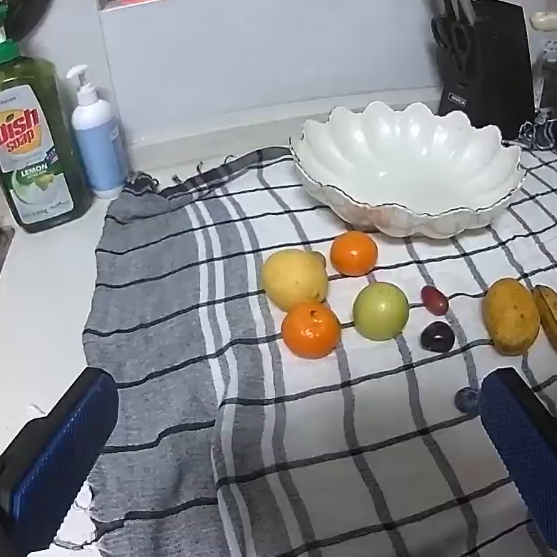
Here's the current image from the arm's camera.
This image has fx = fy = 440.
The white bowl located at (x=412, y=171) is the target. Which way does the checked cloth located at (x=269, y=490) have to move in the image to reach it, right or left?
right
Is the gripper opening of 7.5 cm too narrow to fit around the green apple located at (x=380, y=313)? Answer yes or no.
no
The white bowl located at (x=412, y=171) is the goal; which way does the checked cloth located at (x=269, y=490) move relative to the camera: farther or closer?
farther
